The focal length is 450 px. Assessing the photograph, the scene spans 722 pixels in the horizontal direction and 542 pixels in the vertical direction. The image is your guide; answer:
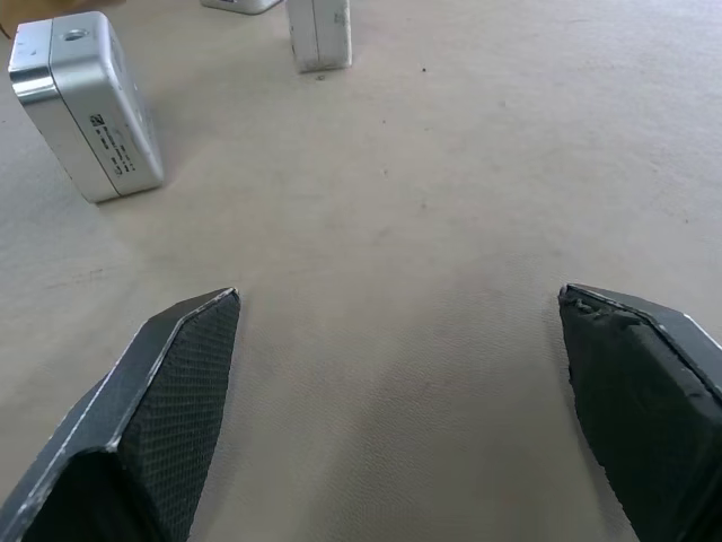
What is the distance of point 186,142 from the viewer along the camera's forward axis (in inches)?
5.99

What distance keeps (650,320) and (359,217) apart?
0.07 meters

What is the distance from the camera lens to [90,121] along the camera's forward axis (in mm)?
117

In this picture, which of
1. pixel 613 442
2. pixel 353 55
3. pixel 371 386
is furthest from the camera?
pixel 353 55

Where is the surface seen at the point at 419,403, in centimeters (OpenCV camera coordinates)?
(1.3, 2.8, 9.3)

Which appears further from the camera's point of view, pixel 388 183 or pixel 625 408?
pixel 388 183

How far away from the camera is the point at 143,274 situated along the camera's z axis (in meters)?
0.12

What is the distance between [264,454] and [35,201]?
0.11 m

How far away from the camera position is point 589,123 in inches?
5.87

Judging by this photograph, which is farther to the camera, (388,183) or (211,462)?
(388,183)

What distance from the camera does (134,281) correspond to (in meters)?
0.12

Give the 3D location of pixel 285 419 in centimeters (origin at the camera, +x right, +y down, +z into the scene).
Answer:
(-1.5, 3.1, 9.2)

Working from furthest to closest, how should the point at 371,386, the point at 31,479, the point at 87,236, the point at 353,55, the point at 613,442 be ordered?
the point at 353,55, the point at 87,236, the point at 371,386, the point at 613,442, the point at 31,479

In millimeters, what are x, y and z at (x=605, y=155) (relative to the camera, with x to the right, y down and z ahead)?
(78, -36, 139)

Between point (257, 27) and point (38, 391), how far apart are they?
18.0 cm

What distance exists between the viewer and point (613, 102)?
15.5 centimetres

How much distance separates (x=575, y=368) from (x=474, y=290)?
2.9cm

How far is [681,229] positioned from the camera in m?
0.12

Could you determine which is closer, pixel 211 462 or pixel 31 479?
pixel 31 479

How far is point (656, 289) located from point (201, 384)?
0.342ft

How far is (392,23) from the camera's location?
0.657ft

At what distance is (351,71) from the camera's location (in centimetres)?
17.5

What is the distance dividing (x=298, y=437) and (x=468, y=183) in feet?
0.28
